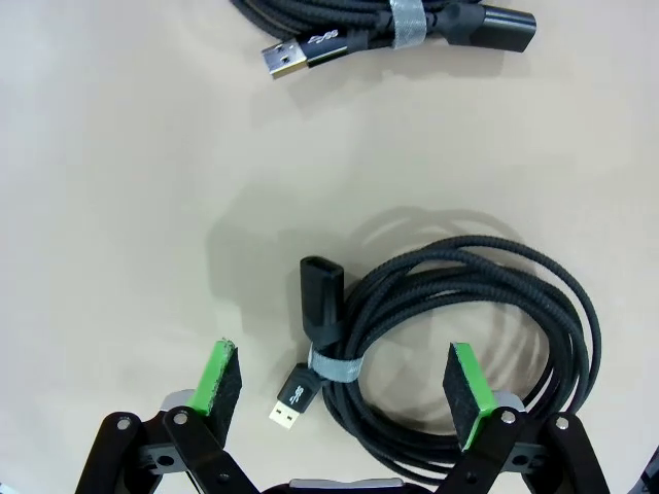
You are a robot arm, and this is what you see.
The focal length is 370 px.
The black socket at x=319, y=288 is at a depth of 0.133 meters.
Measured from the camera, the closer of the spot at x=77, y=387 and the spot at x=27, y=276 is the spot at x=27, y=276.
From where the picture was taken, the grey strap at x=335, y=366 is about 0.147 meters away.
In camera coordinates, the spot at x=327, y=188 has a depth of 0.141 meters.
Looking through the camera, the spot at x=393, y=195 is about 0.140 meters away.
